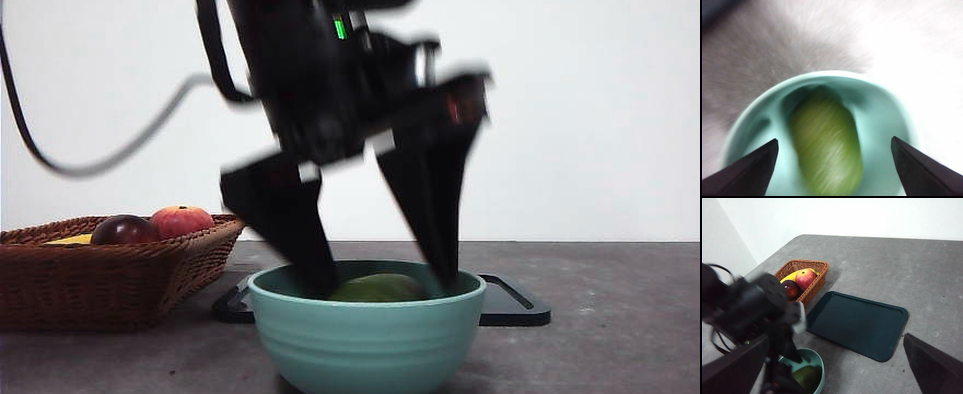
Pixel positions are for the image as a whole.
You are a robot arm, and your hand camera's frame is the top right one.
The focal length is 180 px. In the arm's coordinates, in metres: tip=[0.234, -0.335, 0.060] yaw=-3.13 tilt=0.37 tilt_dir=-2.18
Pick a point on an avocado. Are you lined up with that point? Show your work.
Avocado: at (826, 144)
Going straight down, the gripper lands at: (837, 142)
Error right in the image ≈ -0.007 m
Error up in the image ≈ -0.001 m
Image right, in the arm's axes = (cos(yaw), sin(yaw)) = (cos(-3.13), sin(-3.13)) = (-1.000, -0.012)
Image up, in the arm's axes = (-sin(yaw), cos(yaw)) = (0.012, -1.000)
Move = error right · image right + error up · image up = -0.007 · (-1.000, -0.012) + (-0.001) · (0.012, -1.000) = (0.007, 0.001) m
Goal = tip + move = (0.234, -0.335) + (0.007, 0.001) = (0.241, -0.334) m
Distance to move = √(0.007² + 0.001²) = 0.007 m
Lined up (within 0.02 m)? 0.007 < 0.02, so yes
